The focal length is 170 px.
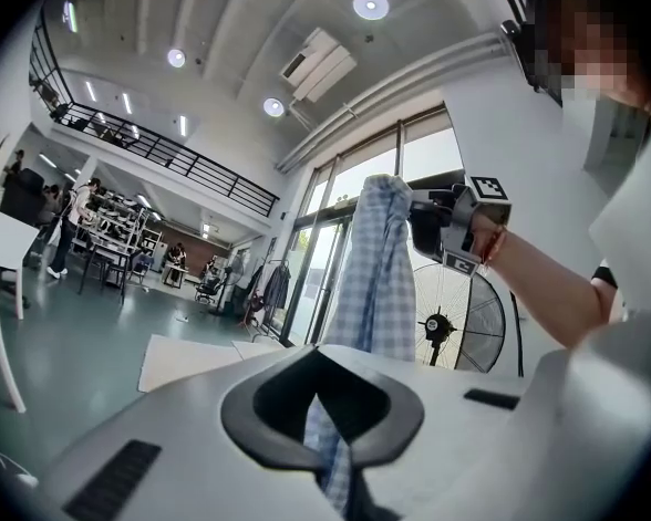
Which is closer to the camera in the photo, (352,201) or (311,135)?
(352,201)

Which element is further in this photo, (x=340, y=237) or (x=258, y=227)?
(x=258, y=227)

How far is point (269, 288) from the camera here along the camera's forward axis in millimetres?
2600

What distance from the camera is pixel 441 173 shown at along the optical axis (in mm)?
1718

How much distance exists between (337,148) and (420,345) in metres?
4.360

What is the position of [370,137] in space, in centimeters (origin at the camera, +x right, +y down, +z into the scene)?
(102.2, -272.3, 319.9)

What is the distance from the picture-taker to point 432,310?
1010mm

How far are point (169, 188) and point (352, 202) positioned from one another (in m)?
4.158

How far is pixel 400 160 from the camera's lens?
7.615 ft

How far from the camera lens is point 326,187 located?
3.632 meters

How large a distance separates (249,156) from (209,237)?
361.0 centimetres

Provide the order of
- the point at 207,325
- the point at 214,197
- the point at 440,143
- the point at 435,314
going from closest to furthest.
the point at 435,314 < the point at 440,143 < the point at 207,325 < the point at 214,197

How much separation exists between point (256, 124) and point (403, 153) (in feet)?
15.068

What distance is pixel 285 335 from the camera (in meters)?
2.758

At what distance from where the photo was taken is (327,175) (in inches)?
159.35

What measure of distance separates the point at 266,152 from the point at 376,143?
3445 millimetres

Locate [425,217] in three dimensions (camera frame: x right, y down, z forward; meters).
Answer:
(0.175, -0.075, 0.266)

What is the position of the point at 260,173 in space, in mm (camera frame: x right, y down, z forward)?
(-1950, -2704, 4577)

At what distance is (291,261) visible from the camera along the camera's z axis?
3.654m

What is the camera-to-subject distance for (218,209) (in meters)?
3.697

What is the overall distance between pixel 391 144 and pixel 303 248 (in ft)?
8.932

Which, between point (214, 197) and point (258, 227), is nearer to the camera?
point (214, 197)

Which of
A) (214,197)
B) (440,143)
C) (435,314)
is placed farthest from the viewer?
(214,197)
